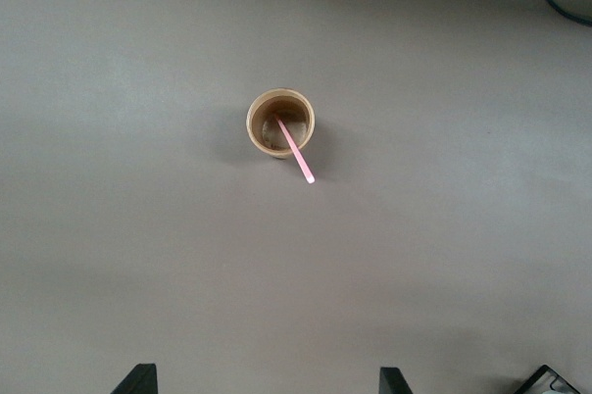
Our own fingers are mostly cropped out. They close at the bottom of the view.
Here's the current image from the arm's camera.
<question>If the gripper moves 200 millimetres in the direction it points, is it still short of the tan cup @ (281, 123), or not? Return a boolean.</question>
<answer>True</answer>
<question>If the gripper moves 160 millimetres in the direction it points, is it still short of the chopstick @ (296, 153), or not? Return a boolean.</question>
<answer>True</answer>
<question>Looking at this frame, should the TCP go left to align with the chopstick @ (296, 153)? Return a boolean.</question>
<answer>False</answer>
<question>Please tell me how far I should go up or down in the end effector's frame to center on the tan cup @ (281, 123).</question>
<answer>174 millimetres up</answer>
